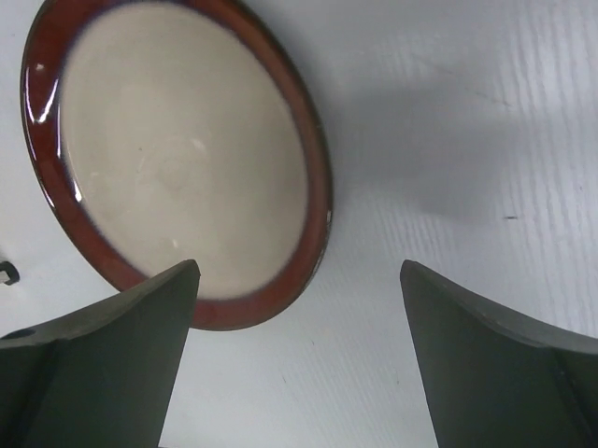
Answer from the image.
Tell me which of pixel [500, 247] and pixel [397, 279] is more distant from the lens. pixel [397, 279]
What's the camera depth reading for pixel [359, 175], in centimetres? 18.0 centimetres
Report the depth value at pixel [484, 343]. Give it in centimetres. 8.2 centimetres
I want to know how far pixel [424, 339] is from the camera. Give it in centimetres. 12.3 centimetres
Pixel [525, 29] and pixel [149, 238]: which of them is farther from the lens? pixel [149, 238]
